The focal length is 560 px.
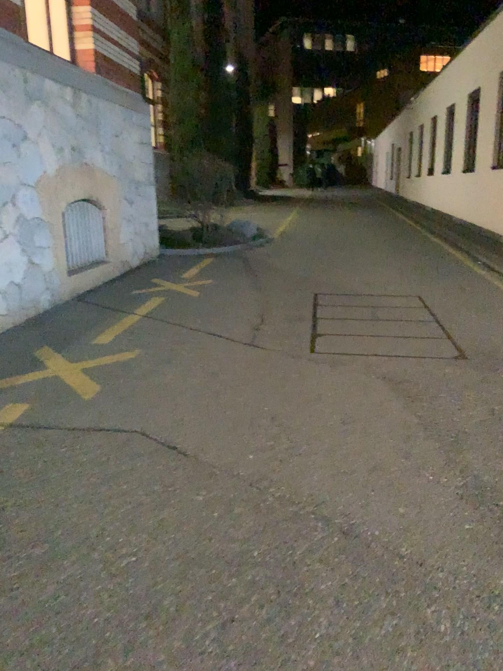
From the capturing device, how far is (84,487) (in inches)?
99.5

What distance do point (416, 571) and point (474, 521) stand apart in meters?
0.44

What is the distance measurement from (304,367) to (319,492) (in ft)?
5.25

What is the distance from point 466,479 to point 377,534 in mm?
646

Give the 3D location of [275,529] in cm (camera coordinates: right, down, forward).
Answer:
(10, 81, 224)

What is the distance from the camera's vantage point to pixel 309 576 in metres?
1.98

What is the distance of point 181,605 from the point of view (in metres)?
1.84

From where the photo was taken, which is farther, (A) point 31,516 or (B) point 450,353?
(B) point 450,353

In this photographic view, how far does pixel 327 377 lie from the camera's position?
384 cm

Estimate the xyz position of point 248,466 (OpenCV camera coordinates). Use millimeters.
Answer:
(-7, 674, 2713)

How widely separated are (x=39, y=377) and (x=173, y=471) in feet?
5.32

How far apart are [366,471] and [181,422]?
1092 mm

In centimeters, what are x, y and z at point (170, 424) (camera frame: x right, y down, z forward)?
(-45, 54, 314)

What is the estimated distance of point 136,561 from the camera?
6.73 feet

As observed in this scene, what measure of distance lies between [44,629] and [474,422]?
8.03 ft

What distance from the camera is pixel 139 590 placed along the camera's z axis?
6.27 feet

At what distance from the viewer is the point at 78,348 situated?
4402mm

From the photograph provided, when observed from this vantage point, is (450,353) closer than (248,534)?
No

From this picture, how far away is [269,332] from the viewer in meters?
4.81

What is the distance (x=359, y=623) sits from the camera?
5.79 ft
